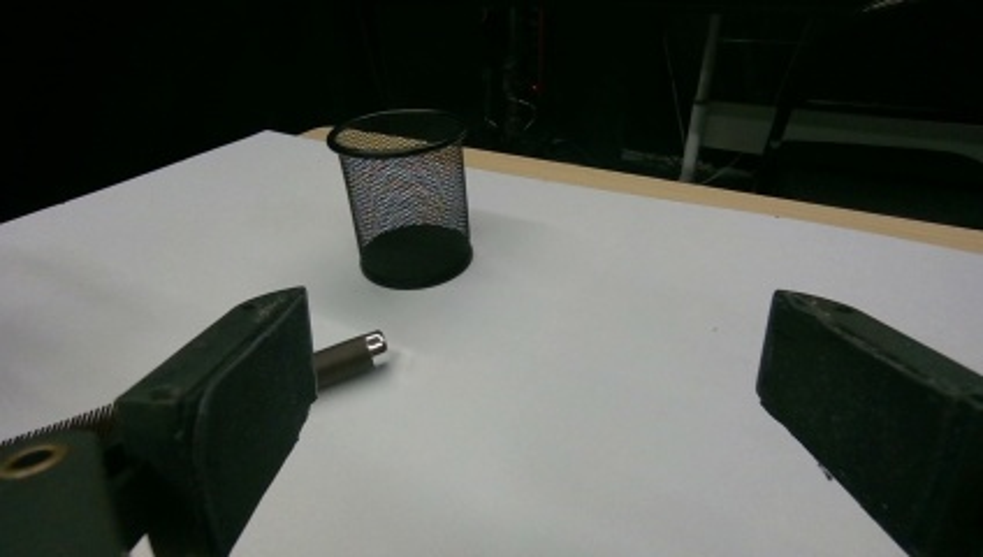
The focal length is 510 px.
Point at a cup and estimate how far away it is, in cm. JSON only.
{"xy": [399, 230], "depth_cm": 32.0}
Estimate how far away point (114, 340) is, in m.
0.31
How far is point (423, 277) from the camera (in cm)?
34.1
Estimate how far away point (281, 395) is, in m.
0.08
